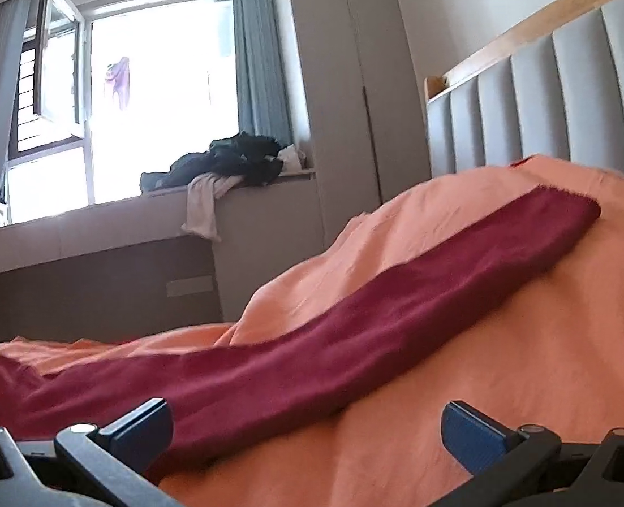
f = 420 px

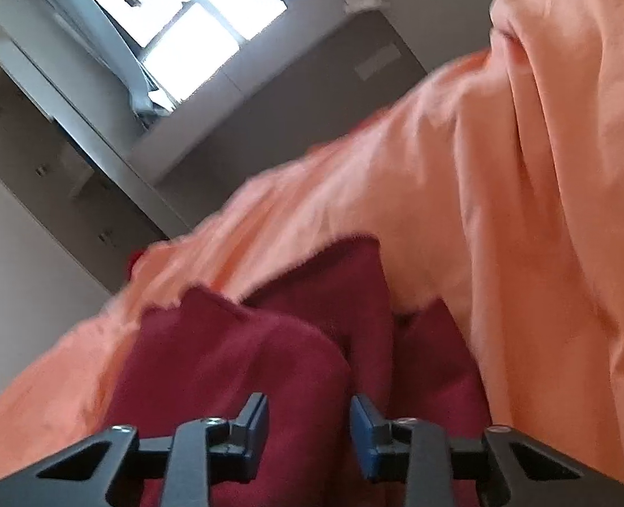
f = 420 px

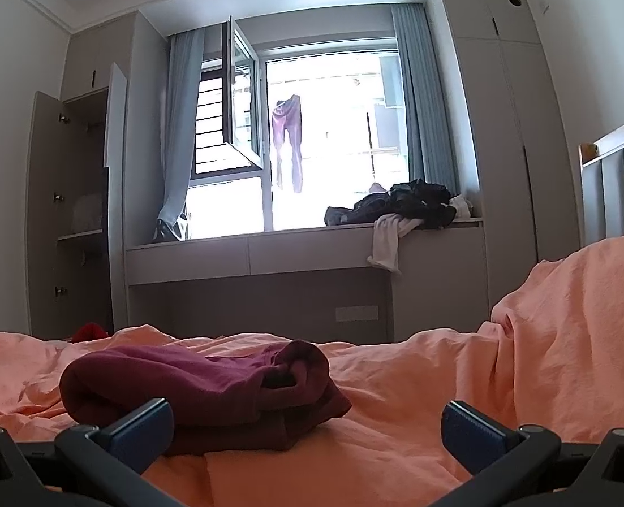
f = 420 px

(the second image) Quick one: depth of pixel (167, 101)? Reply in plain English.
Pixel (167, 101) sits 2.178m from the camera.
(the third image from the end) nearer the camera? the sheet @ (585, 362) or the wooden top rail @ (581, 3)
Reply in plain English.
When the sheet @ (585, 362) and the wooden top rail @ (581, 3) are compared by distance to the camera, the closer is the sheet.
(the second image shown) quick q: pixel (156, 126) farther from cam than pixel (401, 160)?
Yep
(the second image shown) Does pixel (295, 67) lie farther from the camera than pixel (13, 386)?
Yep
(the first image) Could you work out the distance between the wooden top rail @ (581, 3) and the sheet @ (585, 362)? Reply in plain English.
distance from the wooden top rail @ (581, 3) to the sheet @ (585, 362) is roughly 0.898m
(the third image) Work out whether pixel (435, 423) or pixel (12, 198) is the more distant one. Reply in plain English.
Measured from the camera, the farther of pixel (435, 423) and pixel (12, 198) is pixel (12, 198).
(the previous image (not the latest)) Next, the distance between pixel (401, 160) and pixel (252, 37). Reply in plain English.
A straight line from pixel (401, 160) to pixel (252, 37) would be 1.555m long.
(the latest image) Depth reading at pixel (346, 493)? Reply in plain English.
The depth of pixel (346, 493) is 0.253m.
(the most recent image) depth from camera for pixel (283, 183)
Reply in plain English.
The estimated depth of pixel (283, 183) from the camera is 2.838m.
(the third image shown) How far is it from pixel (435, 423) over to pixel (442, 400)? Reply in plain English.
The distance of pixel (435, 423) from pixel (442, 400) is about 0.038m.
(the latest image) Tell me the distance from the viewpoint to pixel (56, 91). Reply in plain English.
Pixel (56, 91) is at a depth of 2.212m.
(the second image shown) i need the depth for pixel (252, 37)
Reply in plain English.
The distance between the lens and pixel (252, 37) is 1.583m.
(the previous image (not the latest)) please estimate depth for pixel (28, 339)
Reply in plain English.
Pixel (28, 339) is at a depth of 1.657m.
